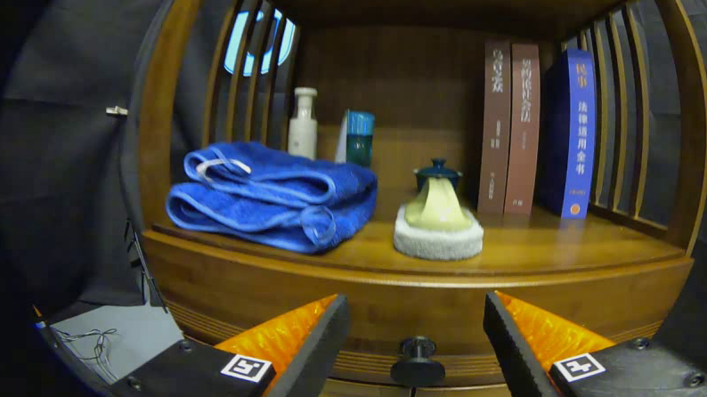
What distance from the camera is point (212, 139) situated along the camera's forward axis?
34.2 cm

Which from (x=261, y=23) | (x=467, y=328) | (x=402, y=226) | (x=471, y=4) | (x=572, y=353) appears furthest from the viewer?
(x=261, y=23)

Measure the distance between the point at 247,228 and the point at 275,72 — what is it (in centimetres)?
36.6

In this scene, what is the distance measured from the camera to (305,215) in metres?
0.220

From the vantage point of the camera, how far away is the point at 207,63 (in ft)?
3.018

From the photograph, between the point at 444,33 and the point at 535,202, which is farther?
the point at 444,33

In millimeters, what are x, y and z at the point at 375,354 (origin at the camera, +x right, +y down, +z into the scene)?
(10, 142, 201)

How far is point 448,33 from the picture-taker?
18.15 inches

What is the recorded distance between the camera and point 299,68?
54.7 centimetres

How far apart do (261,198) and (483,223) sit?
0.783 feet

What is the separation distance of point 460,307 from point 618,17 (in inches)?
19.80

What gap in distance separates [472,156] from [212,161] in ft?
1.431

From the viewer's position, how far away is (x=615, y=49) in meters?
0.226

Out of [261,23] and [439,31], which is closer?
[261,23]

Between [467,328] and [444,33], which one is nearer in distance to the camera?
[467,328]

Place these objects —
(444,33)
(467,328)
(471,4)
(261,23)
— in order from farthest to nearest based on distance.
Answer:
(444,33) → (261,23) → (471,4) → (467,328)

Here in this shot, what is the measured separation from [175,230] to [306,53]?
48.1 centimetres

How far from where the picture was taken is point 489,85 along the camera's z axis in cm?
32.7

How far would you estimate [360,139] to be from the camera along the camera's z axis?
413mm

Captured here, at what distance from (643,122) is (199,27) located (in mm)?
1433

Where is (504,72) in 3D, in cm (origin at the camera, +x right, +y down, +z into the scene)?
(19.2, -19.3, 31.5)

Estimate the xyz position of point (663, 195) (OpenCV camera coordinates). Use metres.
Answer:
(0.844, 0.009, 0.460)

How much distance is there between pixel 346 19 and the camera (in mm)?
463
